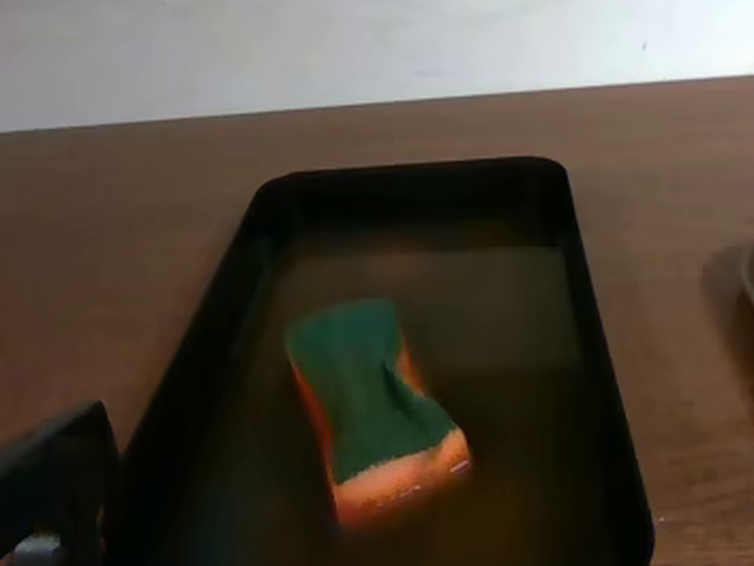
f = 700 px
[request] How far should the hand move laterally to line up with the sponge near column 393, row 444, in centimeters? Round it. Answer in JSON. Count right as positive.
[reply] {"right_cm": -3}
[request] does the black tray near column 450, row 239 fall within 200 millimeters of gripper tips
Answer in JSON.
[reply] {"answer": false}
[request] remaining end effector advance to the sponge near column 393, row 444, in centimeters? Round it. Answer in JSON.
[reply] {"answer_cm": 13}
